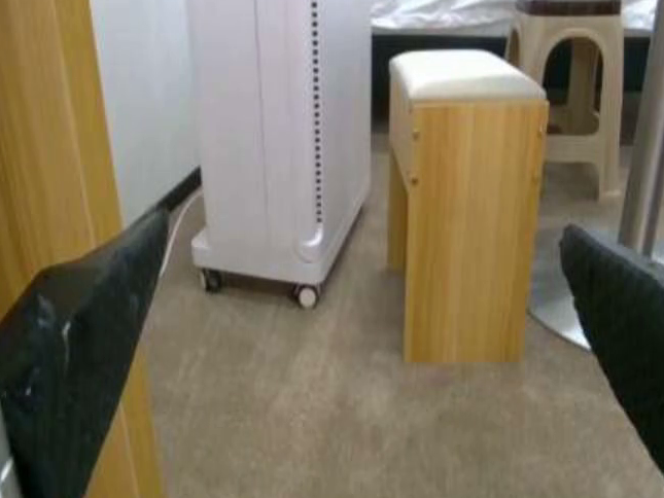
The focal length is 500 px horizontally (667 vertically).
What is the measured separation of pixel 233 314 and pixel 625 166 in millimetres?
1400

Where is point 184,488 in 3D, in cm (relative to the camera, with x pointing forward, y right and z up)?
(80.3, -23.7, -28.8)

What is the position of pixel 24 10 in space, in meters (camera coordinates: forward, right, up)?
(0.236, -0.148, 0.086)

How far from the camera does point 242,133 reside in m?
1.075

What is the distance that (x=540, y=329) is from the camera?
109.0 centimetres

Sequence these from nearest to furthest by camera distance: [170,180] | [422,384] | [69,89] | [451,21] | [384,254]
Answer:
1. [69,89]
2. [422,384]
3. [384,254]
4. [170,180]
5. [451,21]

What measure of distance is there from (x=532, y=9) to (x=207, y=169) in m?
1.115

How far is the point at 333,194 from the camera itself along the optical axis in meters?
1.175

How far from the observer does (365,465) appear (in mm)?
828

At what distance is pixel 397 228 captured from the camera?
48.50 inches

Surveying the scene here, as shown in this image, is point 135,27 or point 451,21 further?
point 451,21

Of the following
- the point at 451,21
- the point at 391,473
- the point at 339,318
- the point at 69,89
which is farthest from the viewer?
the point at 451,21

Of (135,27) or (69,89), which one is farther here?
(135,27)

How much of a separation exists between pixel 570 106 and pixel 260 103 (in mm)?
1285

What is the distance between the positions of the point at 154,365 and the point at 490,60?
0.825m

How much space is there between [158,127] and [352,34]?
2.184 feet

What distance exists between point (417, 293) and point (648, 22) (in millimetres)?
1458

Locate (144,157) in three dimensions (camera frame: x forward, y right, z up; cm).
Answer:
(147.4, -55.7, 20.4)

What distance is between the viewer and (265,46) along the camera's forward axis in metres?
0.996

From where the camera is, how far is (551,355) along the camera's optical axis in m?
1.023

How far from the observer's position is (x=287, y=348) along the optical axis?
1.071m

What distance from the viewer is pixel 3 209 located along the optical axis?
0.273m

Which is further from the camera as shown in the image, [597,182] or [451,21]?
[451,21]
